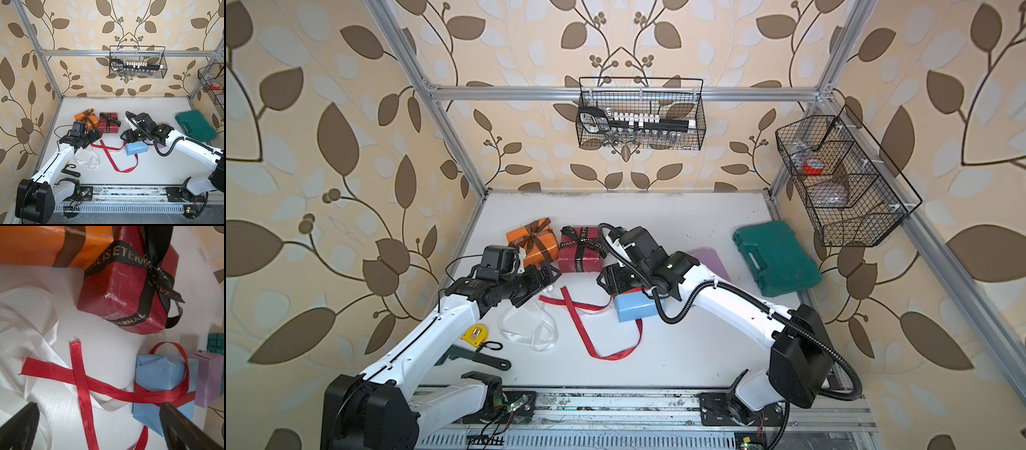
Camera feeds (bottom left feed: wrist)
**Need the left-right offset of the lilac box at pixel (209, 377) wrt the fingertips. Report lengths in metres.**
right by 0.303 m

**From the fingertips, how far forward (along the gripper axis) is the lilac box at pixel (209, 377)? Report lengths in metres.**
0.198 m

